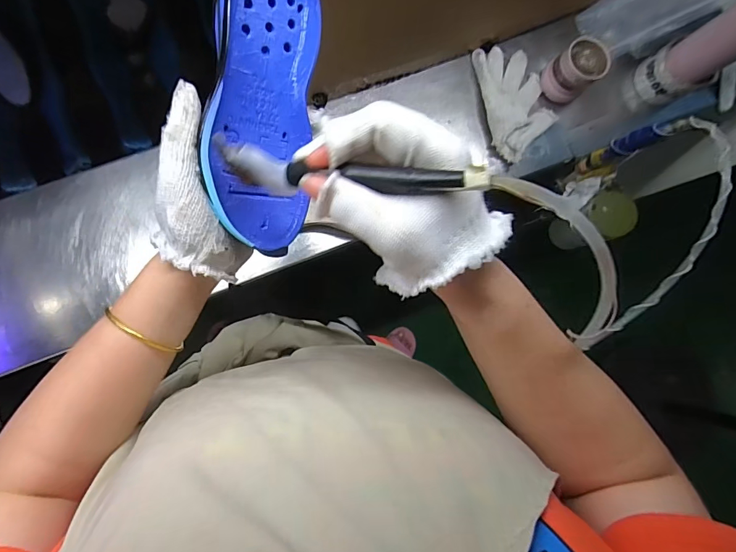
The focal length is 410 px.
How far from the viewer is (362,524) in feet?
0.610

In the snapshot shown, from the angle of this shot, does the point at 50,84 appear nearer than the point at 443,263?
No

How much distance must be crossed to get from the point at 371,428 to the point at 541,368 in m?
0.114

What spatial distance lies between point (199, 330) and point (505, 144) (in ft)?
1.817

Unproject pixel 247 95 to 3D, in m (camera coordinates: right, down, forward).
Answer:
(-0.083, -0.123, 0.272)

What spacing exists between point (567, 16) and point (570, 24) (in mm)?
14

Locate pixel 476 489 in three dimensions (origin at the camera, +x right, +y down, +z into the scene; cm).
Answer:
(5.0, 10.2, 20.5)

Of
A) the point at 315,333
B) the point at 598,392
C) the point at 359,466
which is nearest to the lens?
the point at 359,466

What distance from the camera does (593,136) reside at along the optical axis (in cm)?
71.3

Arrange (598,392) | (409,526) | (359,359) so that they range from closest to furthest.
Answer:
(409,526) → (598,392) → (359,359)

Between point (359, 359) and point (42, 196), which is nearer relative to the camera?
point (359, 359)

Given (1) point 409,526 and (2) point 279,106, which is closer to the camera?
(1) point 409,526

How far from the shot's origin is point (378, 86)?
0.651 m

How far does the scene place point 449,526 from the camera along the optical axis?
18.9 cm

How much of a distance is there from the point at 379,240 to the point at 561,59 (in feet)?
1.973

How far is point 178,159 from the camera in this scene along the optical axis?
0.256 m

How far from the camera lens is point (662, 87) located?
0.694 meters

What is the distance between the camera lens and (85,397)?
0.850 ft

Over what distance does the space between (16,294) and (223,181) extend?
0.496 metres

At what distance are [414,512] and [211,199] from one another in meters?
0.216

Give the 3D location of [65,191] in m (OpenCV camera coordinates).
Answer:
(-0.444, -0.124, 0.558)

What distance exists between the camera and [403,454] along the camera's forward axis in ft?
0.724

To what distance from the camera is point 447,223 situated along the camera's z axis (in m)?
0.222
